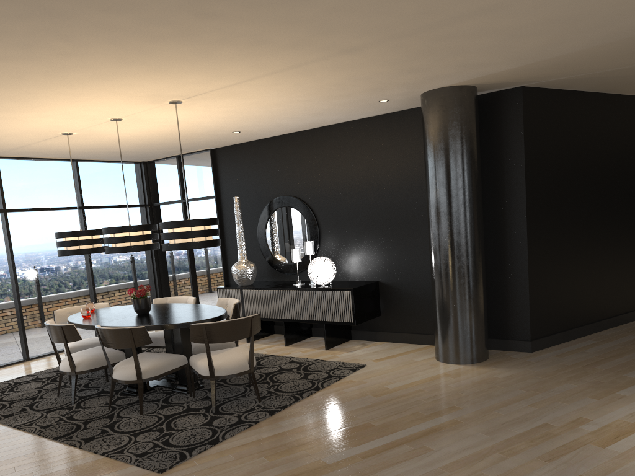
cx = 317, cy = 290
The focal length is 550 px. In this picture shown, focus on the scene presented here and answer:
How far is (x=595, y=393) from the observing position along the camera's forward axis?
14.6ft

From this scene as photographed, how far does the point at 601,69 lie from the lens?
5.06 metres

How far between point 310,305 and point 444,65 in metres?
3.22

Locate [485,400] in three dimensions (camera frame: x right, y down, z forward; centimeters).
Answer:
(138, 91, 450)

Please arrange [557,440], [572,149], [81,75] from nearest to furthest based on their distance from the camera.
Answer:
[557,440] < [81,75] < [572,149]

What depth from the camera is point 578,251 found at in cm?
614

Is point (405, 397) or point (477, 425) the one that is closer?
point (477, 425)

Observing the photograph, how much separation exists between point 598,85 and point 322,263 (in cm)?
352

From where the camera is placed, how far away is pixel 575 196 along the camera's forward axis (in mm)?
6046

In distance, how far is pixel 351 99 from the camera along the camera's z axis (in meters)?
5.44

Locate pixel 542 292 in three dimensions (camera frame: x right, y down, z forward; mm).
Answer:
(2404, 26, 5854)

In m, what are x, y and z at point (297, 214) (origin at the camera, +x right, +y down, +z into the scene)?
(-0.27, -1.01, 7.32)

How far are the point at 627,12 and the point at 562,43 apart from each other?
618 millimetres

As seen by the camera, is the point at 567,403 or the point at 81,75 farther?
the point at 567,403

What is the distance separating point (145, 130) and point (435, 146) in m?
3.23

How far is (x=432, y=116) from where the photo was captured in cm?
535

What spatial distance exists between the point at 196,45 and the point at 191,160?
16.5ft

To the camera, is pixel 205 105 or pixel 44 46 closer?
pixel 44 46

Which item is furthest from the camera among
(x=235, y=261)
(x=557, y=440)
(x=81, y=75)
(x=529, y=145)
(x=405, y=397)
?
(x=235, y=261)

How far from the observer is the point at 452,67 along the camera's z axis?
4.54 meters

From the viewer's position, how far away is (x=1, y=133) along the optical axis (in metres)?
5.68

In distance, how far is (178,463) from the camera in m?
3.77

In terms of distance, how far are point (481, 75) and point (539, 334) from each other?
2.75m
